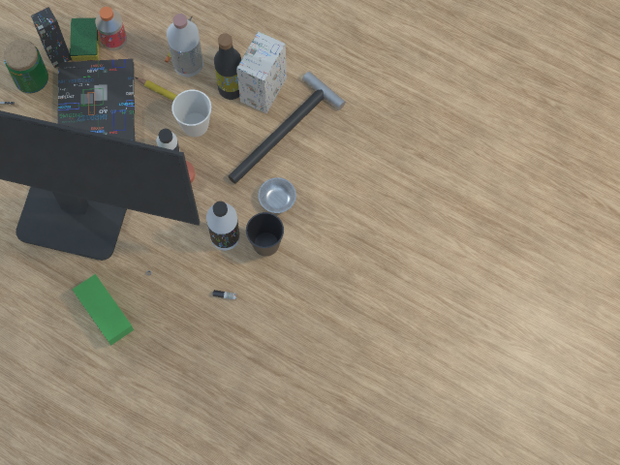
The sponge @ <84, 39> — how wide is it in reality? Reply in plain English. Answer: The sponge @ <84, 39> is roughly 6 cm across.
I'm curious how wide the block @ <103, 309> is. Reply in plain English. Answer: To fit around the block @ <103, 309>, the fingers should spread 6 cm.
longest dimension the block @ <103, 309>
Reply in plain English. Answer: The overall length of the block @ <103, 309> works out to 15 cm.
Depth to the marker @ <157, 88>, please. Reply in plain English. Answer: The distance between the lens and the marker @ <157, 88> is 291 cm.
